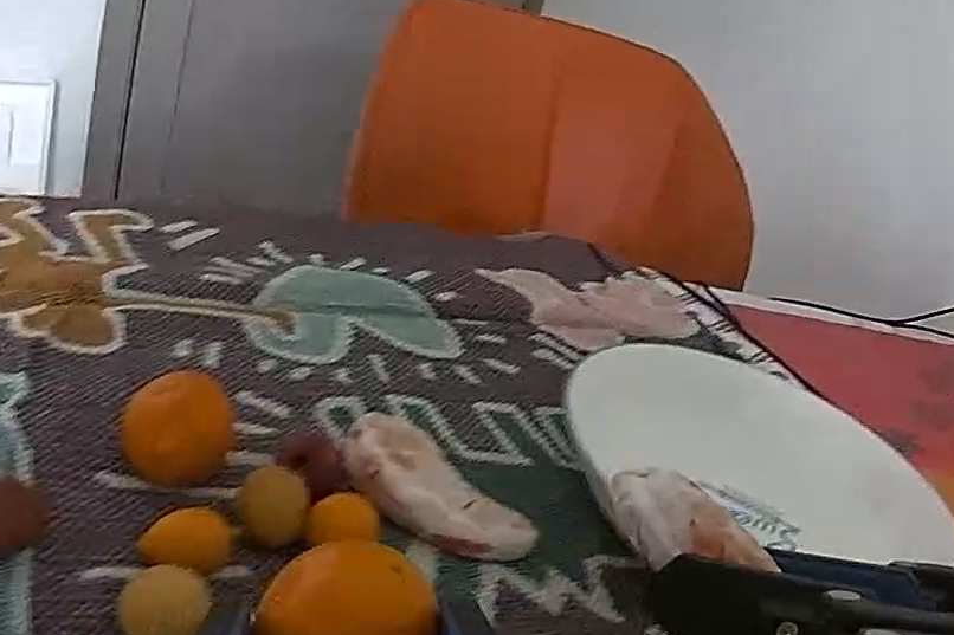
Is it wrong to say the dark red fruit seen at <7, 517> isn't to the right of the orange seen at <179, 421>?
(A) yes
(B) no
B
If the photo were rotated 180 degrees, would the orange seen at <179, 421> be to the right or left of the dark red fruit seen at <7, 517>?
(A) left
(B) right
A
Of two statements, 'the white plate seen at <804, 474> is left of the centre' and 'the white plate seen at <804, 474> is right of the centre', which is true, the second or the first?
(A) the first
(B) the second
B
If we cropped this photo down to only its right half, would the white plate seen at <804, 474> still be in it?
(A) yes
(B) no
A
